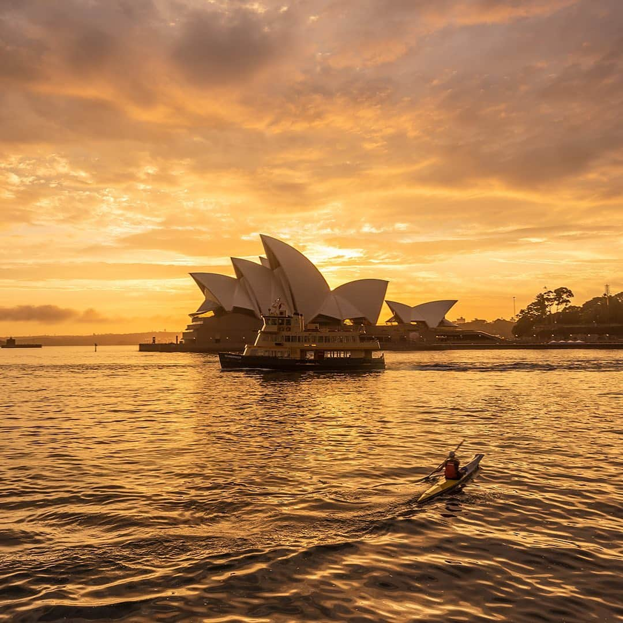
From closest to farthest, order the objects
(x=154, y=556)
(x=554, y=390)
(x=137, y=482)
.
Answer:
(x=154, y=556) → (x=137, y=482) → (x=554, y=390)

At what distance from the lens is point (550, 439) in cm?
2425

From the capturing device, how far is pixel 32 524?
13.2 m

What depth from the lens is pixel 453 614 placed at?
8.62 meters

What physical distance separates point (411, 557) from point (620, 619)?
3.86 metres

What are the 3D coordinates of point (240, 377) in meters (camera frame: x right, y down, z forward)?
(-8.79, 8.15, 63.03)

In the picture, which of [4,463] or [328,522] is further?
[4,463]

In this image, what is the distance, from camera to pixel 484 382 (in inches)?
2196

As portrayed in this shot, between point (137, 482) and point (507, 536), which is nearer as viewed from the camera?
point (507, 536)

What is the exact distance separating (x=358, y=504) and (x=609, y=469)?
10.1 metres

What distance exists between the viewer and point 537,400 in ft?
131

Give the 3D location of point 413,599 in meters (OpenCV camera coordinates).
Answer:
(1.83, 5.15, 9.14)

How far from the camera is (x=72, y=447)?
76.7ft

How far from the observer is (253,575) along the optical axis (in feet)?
33.0

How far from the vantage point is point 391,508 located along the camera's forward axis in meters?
14.0

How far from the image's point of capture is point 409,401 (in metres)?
40.3

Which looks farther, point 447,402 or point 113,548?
point 447,402

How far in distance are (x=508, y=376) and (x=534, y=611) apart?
58398 mm

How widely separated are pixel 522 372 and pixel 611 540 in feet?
201

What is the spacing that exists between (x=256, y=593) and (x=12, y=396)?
46.6 meters

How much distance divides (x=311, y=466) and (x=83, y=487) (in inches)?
304

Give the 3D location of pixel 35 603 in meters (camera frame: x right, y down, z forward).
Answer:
(-4.89, 5.17, 9.05)

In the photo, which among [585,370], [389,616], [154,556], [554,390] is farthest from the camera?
[585,370]
